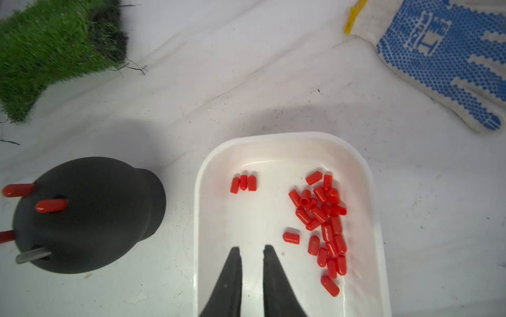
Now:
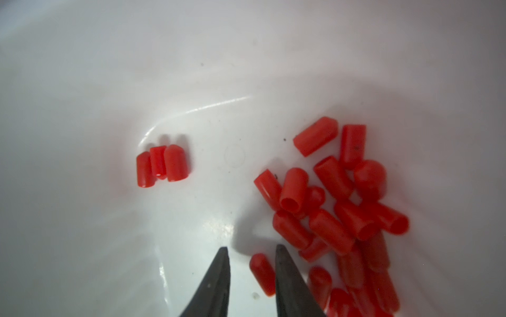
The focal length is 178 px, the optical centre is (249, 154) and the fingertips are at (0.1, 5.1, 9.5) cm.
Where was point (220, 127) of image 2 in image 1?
[272, 170]
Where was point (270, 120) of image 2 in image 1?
[296, 170]
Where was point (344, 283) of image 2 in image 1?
[325, 240]
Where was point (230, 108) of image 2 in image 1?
[276, 163]
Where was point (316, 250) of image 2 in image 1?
[313, 224]
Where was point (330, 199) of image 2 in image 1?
[319, 202]
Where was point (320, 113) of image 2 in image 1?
[315, 169]
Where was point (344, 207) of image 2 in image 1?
[324, 206]
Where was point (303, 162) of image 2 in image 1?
[309, 187]
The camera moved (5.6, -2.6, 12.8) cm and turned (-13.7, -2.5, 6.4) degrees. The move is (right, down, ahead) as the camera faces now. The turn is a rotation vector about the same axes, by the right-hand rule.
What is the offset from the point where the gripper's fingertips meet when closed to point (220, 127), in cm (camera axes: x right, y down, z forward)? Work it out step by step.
In image 1: (272, 170)
Lens distortion: small
Without the rotation = (272, 170) rotated by (13.7, 2.5, -6.4) degrees = (279, 124)
Shift in x = 279 − 220 = 59 px
Pixels from centre = 279 − 249 = 30 px
Depth = (focal length × move right − pixels from centre × move ahead) ÷ shift = (178 × 5.6 − 30 × 12.8) ÷ 59 = (996.8 − 384) ÷ 59 = 612.8 ÷ 59 = 10.4 cm
Right of the camera = (x − centre x) × depth ÷ focal length = (220 − 249) × 10.4 ÷ 178 = -1.7 cm
Down from the camera = (y − centre y) × depth ÷ focal length = (127 − 154) × 10.4 ÷ 178 = -1.6 cm
Offset = (right, down, depth) − fingertips = (-1.7, -1.6, 10.4) − (0.1, 5.1, 9.5) = (-1.8, -6.7, 0.9) cm
Between the fingers? no
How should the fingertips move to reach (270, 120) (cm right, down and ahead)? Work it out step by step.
In image 1: (296, 170)
Lens distortion: small
Without the rotation = (296, 170) rotated by (13.7, 2.5, -6.4) degrees = (304, 121)
Shift in x = 304 − 270 = 34 px
Pixels from centre = 304 − 249 = 55 px
Depth = (focal length × move right − pixels from centre × move ahead) ÷ shift = (178 × 5.6 − 55 × 12.8) ÷ 34 = (996.8 − 704) ÷ 34 = 292.8 ÷ 34 = 8.6 cm
Right of the camera = (x − centre x) × depth ÷ focal length = (270 − 249) × 8.6 ÷ 178 = 1.0 cm
Down from the camera = (y − centre y) × depth ÷ focal length = (120 − 154) × 8.6 ÷ 178 = -1.6 cm
Offset = (right, down, depth) − fingertips = (1.0, -1.6, 8.6) − (0.1, 5.1, 9.5) = (0.9, -6.7, -0.9) cm
Between the fingers? no
